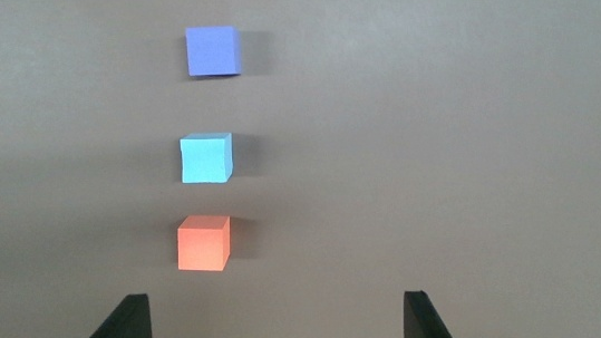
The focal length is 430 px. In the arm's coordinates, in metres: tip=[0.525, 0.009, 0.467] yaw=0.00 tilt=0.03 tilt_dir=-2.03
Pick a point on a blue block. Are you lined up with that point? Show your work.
Blue block: at (212, 46)
Spot straight below the gripper: (299, 137)
Gap right in the image ~ -0.109 m
Gap up in the image ~ 0.128 m
Image right, in the arm's axes = (cos(yaw), sin(yaw)) = (cos(0.00), sin(0.00)) = (1.000, 0.000)
Image up, in the arm's axes = (-sin(yaw), cos(yaw)) = (0.000, 1.000)
Move = gap right * image right + gap up * image up = -0.109 * (1.000, 0.000) + 0.128 * (0.000, 1.000) = (-0.109, 0.128) m
Target = tip + move = (0.525, 0.009) + (-0.109, 0.128) = (0.416, 0.137) m
Length of the move = sqrt((-0.109)**2 + 0.128**2) = 0.168 m
Lined up (within 0.02 m)? 0.168 >= 0.02, so no
